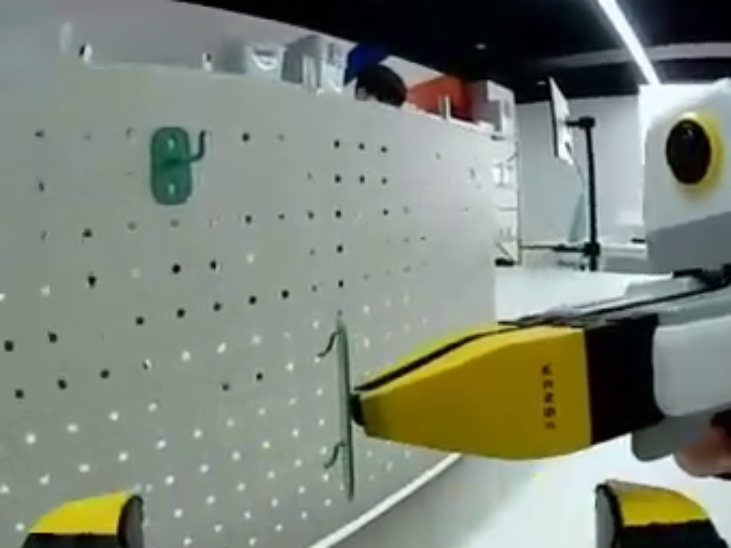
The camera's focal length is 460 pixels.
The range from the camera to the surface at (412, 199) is 0.40 m.
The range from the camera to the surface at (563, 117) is 2.05 m.
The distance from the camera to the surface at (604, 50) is 4.06 m.
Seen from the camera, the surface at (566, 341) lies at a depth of 0.09 m.
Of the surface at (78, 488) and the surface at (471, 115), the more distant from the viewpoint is the surface at (471, 115).
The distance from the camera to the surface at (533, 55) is 4.29 m.
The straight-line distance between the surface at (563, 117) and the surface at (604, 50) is 3.07 m.
